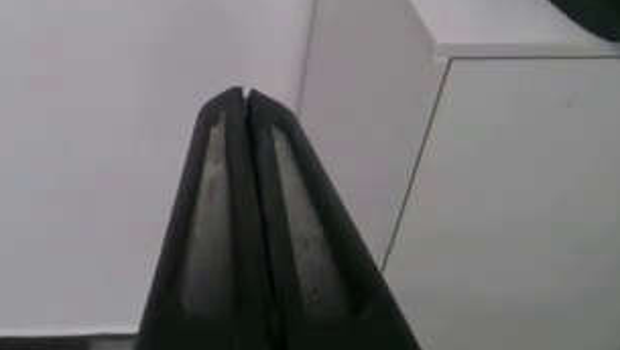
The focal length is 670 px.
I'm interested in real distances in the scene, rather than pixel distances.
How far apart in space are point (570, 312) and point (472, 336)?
7.5 centimetres

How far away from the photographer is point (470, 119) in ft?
1.252

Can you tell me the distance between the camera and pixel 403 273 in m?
0.471

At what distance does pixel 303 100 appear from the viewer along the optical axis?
2.179 ft

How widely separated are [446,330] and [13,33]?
0.446 meters

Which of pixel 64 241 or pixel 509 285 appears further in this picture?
pixel 64 241

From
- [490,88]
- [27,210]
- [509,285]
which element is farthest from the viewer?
[27,210]

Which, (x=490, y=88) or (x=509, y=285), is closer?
(x=490, y=88)

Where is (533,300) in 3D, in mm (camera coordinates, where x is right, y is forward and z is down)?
(160, 533, 91)

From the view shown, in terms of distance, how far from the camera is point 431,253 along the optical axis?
1.517ft

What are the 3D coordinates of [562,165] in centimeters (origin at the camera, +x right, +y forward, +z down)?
(14.5, 42.6, -0.6)

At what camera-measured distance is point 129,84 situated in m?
0.635

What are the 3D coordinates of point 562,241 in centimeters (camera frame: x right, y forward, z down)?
(16.4, 48.4, 4.3)

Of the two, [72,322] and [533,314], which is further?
[72,322]

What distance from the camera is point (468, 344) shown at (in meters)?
0.564

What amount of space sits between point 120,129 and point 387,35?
34.8 centimetres

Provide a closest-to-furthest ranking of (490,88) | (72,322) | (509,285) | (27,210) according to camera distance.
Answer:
(490,88), (509,285), (27,210), (72,322)

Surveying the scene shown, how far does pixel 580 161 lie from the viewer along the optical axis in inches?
16.80

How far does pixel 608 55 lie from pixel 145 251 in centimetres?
58.2

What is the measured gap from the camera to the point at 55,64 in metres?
0.604

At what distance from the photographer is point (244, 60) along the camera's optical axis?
0.642m

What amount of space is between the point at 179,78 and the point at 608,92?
38.4 cm

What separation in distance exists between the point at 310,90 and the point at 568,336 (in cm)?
29.5
